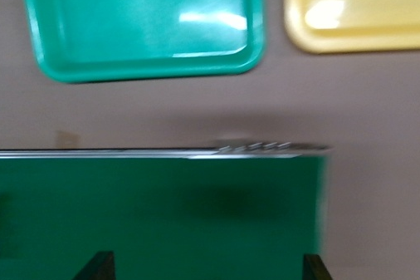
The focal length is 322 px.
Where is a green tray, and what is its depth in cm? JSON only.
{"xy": [139, 18], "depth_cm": 36.0}
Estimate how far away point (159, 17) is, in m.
0.358
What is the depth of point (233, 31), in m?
0.358
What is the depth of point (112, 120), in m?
0.391
